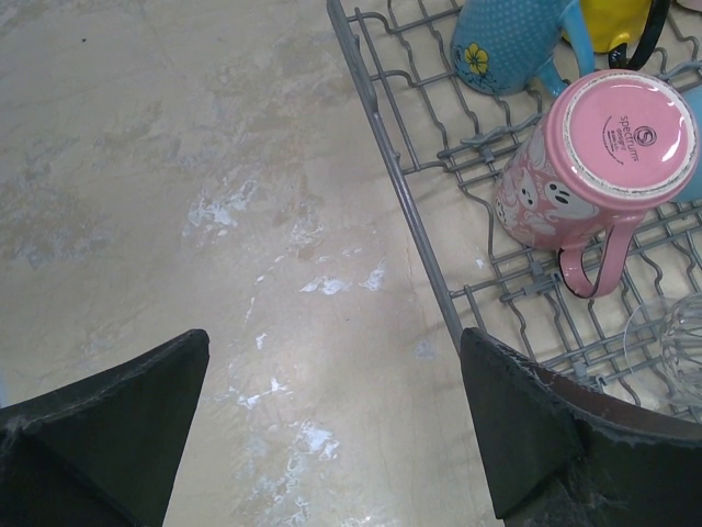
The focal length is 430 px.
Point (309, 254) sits fourteen inches from the camera.
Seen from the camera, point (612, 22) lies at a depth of thirteen inches.
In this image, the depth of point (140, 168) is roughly fifteen inches.
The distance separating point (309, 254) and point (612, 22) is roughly twelve inches.
